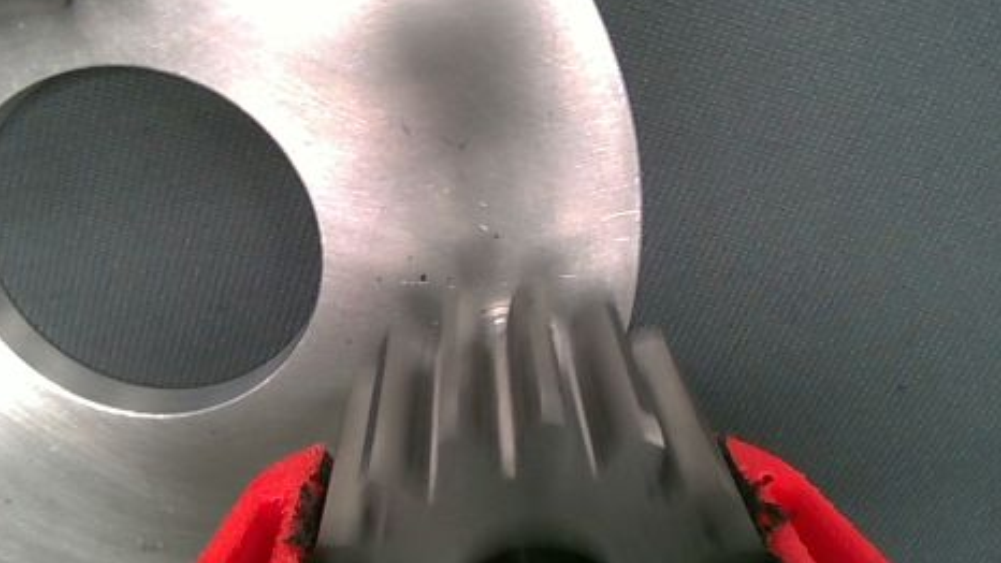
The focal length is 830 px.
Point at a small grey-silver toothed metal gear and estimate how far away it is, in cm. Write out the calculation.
Location: (535, 536)
Edge pixels: (322, 534), (739, 495)
Apparent size = √((739 - 322)² + (534 - 495)²) = 419 px
True size ≈ 3.8 cm
Depth = focal length · true size / apparent size = 830 · 3.8 / 419 = 7.5 cm
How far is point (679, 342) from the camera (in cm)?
12.2
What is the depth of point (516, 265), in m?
0.110
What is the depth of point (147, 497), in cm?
12.4
